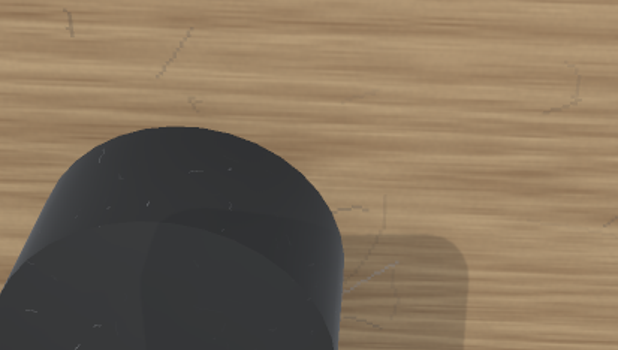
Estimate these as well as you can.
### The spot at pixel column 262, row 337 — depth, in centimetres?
12.9

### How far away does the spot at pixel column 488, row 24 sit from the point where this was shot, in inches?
5.1

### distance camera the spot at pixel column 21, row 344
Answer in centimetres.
13.2

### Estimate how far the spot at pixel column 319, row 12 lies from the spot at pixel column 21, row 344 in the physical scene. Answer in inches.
2.0

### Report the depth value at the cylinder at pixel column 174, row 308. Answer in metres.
0.128

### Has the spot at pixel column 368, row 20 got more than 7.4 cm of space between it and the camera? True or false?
true

